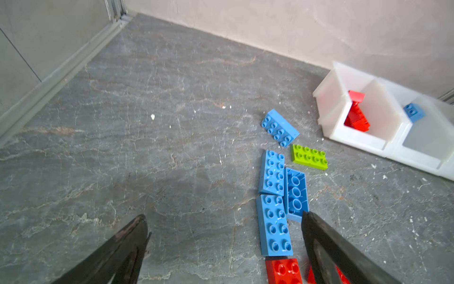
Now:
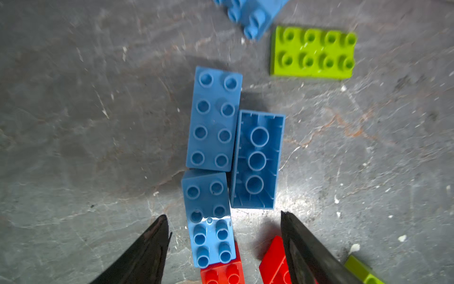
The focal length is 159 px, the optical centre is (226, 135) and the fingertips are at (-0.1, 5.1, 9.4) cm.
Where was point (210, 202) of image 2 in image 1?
[276, 207]
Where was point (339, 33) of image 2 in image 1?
[317, 150]
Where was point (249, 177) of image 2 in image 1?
[293, 199]
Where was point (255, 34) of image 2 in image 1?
[285, 144]
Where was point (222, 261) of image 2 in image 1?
[287, 250]
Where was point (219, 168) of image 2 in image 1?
[279, 191]
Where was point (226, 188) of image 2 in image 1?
[283, 202]
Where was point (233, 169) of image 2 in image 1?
[285, 194]
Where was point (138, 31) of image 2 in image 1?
[239, 135]
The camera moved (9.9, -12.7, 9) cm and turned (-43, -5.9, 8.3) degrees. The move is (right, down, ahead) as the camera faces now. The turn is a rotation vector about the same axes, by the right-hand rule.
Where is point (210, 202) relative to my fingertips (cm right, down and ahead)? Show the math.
Same point in image 1: (276, 207)
Lens distortion: small
Corrected for the turn = (276, 207) rotated by (43, 5.9, -8.3) degrees = (295, 72)
Disparity in y = 72 - 202 = -130 px
Pixels from centre = 72 - 135 = -63 px
Depth = (focal length * move down - pixels from centre * move ahead) / disparity = (159 * (-12.7) - (-63) * 9) / (-130) = (-2019.3 - (-567)) / (-130) = -1452.3 / (-130) = 11.2 cm
Right of the camera ≈ -1.1 cm
Down from the camera ≈ 4.4 cm
Offset = (right, down, depth) - fingertips = (-1.1, 4.4, 11.2) - (-0.1, 5.1, 9.4) = (-1.0, -0.7, 1.8) cm
Is that point where the fingertips would close? no
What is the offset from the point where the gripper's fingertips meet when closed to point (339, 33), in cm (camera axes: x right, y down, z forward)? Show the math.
Same point in image 1: (317, 150)
Lens distortion: small, but non-square pixels can throw off triangulation
Estimated depth ≈ 12.0 cm
Right of the camera ≈ 8.6 cm
Down from the camera ≈ -7.2 cm
Offset = (right, down, depth) - fingertips = (8.6, -7.2, 12.0) - (-0.1, 5.1, 9.4) = (8.7, -12.3, 2.6) cm
Is that point where the fingertips would close? no
